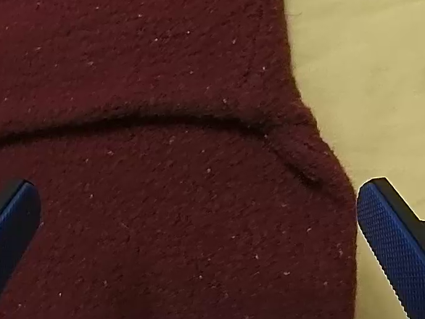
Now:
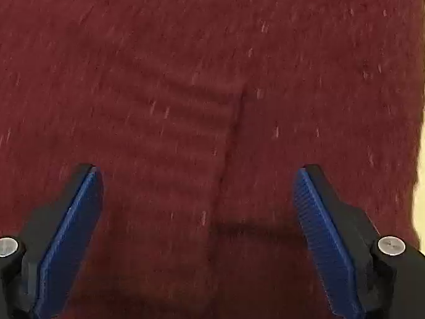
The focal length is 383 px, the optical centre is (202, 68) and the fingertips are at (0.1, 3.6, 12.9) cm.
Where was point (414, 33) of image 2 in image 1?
out of view
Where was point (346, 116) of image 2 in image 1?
[209, 14]
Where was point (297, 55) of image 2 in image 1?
out of view
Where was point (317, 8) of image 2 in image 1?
out of view
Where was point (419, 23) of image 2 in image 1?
out of view
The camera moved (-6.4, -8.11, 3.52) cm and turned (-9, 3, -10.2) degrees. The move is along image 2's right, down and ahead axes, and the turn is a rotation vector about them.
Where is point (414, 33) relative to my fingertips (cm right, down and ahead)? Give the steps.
Match in image 1: out of view, so can't triangulate
Depth ≈ 16.4 cm
Right of the camera ≈ 10.2 cm
Down from the camera ≈ -1.7 cm
Offset = (right, down, depth) - fingertips = (10.2, -1.7, 16.4) - (0.1, 3.6, 12.9) = (10.1, -5.3, 3.5) cm
Between the fingers? no
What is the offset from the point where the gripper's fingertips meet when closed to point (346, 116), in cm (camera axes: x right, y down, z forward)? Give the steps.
Match in image 1: (209, 14)
Lens distortion: small
Corrected for the turn = (209, 14) rotated by (9, -3, 10.2) degrees = (204, -49)
Shift in y = -49 - 116 = -165 px
Pixels from centre = -49 - 68 = -117 px
Depth = (focal length · move down - pixels from centre · move ahead) / shift = (383 · (-8.11) - (-117) · 3.52) / (-165) = (-3106.13 - (-411.84)) / (-165) = -2694.29 / (-165) = 16.3 cm
Right of the camera ≈ 6.5 cm
Down from the camera ≈ 2.2 cm
Offset = (right, down, depth) - fingertips = (6.5, 2.2, 16.3) - (0.1, 3.6, 12.9) = (6.4, -1.4, 3.4) cm
Between the fingers? no
